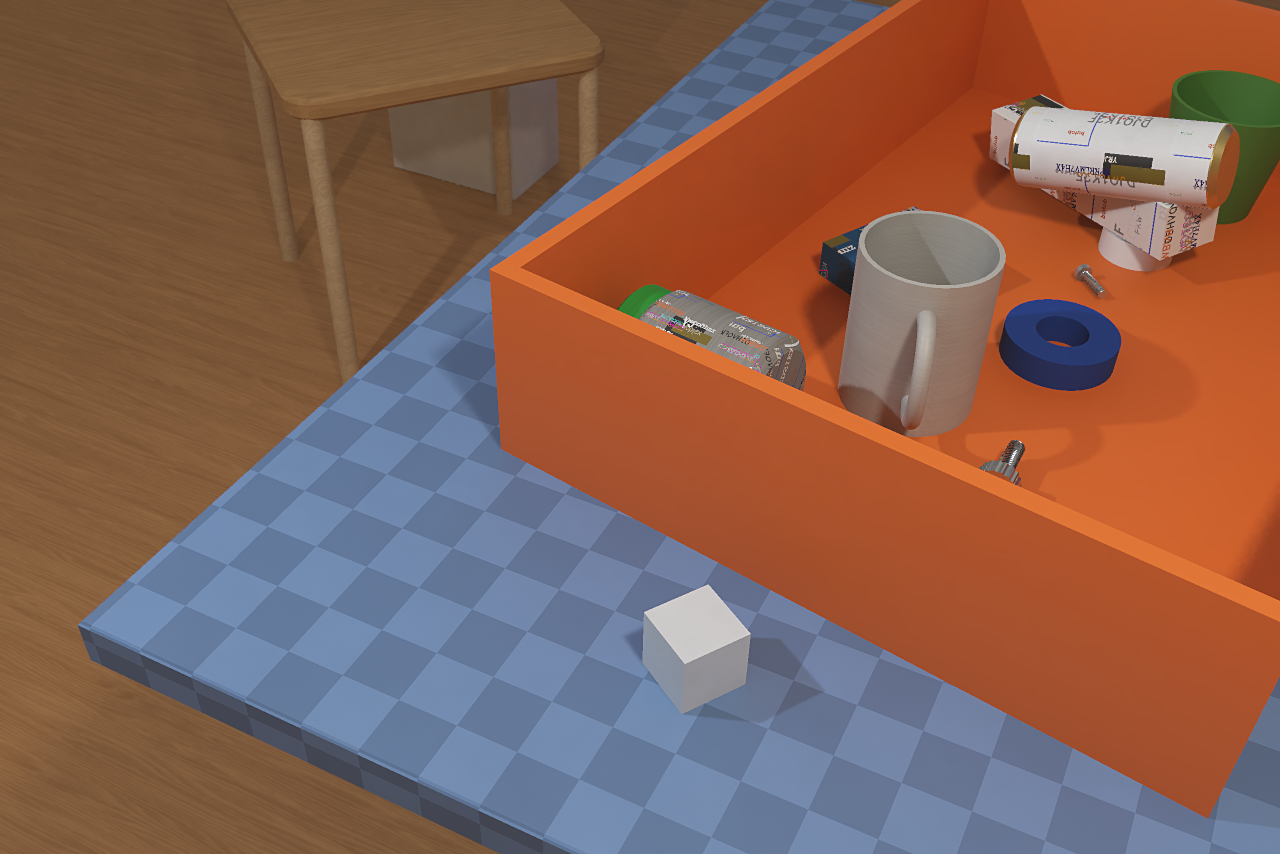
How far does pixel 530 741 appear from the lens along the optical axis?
0.593 m

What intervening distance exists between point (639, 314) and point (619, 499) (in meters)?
0.102

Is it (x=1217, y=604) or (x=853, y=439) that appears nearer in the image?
(x=1217, y=604)

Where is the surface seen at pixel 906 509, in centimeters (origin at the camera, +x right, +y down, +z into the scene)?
(11.7, 3.6, 58.1)

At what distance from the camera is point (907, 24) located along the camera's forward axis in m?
0.948

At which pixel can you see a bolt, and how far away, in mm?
(1089,279), 873 mm

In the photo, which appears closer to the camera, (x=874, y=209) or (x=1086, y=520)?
(x=1086, y=520)

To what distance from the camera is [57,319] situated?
205.9cm

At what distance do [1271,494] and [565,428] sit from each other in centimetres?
38.8

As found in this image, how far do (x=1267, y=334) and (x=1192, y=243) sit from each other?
0.076 metres

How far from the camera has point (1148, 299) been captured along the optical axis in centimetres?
86.9

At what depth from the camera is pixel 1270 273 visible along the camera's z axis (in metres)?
0.896

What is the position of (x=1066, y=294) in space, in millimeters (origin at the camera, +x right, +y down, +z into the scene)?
(281, -87, 872)

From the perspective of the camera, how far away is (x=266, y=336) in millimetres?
2035

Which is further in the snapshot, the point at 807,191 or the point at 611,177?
the point at 611,177

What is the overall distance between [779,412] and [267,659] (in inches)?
10.55

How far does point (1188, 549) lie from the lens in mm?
691

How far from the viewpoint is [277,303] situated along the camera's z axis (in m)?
2.104

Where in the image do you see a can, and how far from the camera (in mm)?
(1125, 156), 835 mm
